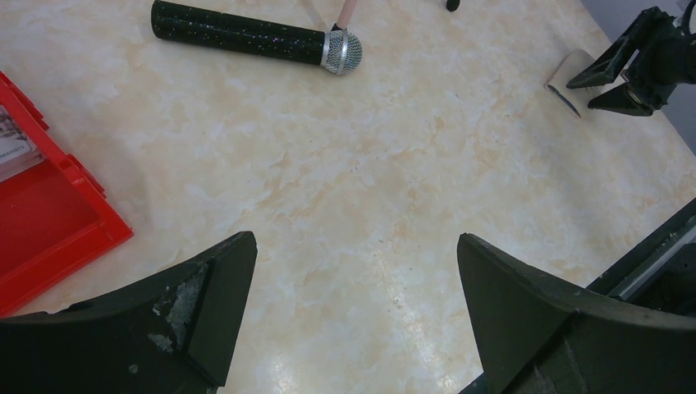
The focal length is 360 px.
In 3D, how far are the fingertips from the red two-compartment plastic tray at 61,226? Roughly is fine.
That's about 12 inches.
